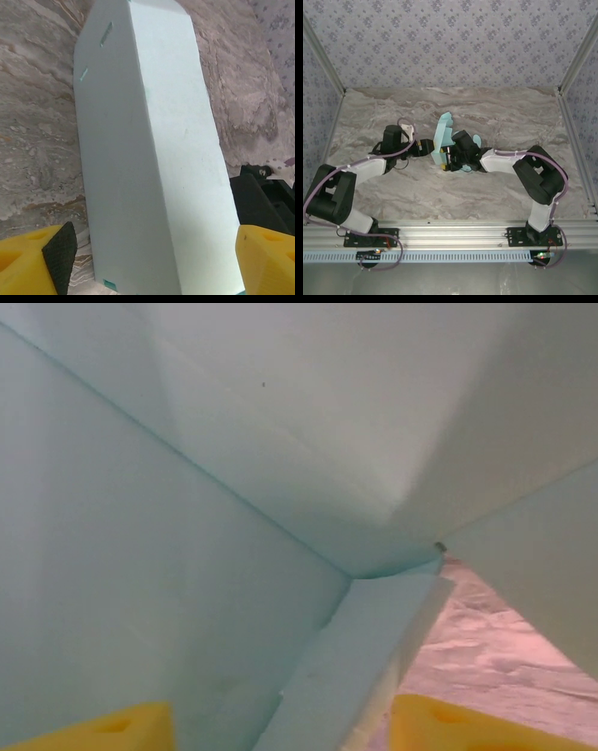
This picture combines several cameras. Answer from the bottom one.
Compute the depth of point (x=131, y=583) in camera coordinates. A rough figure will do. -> 12 centimeters.
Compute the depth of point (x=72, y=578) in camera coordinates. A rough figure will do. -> 12 centimeters.
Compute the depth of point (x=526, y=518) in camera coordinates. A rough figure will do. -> 8 centimeters.
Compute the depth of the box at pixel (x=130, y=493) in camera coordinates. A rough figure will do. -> 12 centimeters.
